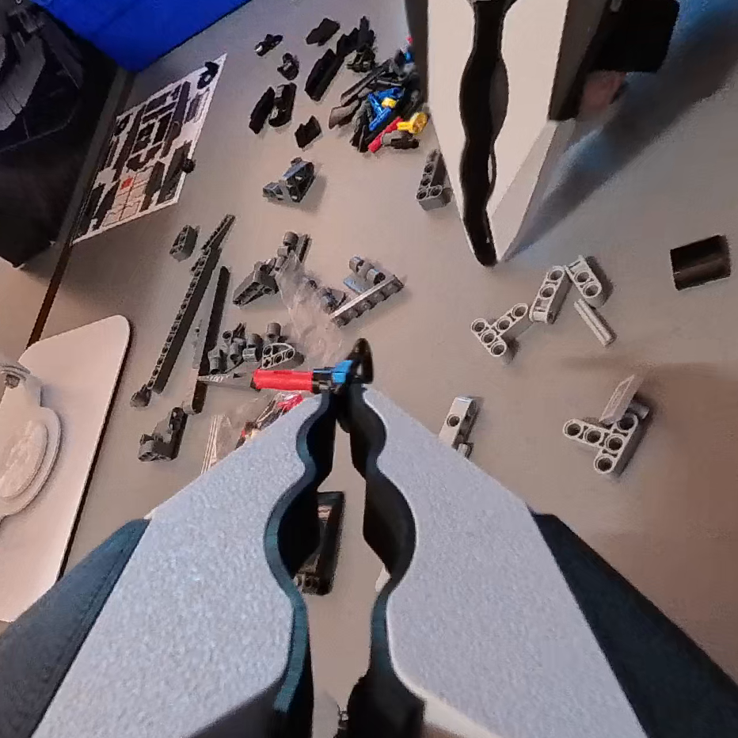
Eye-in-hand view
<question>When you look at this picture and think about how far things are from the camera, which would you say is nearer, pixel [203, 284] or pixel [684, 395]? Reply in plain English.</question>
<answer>Between pixel [203, 284] and pixel [684, 395], the one closer to the camera is pixel [684, 395].</answer>
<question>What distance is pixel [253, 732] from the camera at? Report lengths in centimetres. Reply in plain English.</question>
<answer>Along the camera's viewing axis, pixel [253, 732] is 6cm out.</answer>
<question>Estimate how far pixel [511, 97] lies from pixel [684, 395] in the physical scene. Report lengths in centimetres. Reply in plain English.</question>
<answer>A string stretched from pixel [684, 395] to pixel [511, 97] would measure 12cm.</answer>
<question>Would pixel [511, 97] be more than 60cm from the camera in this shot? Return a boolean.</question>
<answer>False</answer>
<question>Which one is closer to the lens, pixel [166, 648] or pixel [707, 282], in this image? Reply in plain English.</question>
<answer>Comparing how far pixel [166, 648] and pixel [707, 282] are from the camera, the nearer is pixel [166, 648].</answer>
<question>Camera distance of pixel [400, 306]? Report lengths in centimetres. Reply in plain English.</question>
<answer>The depth of pixel [400, 306] is 32cm.</answer>
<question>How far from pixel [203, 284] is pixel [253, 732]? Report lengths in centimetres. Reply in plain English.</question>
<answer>A straight line from pixel [253, 732] to pixel [203, 284] would be 39cm long.</answer>
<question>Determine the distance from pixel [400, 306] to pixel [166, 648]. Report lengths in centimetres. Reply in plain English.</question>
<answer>The segment joining pixel [400, 306] and pixel [166, 648] has a length of 26cm.</answer>
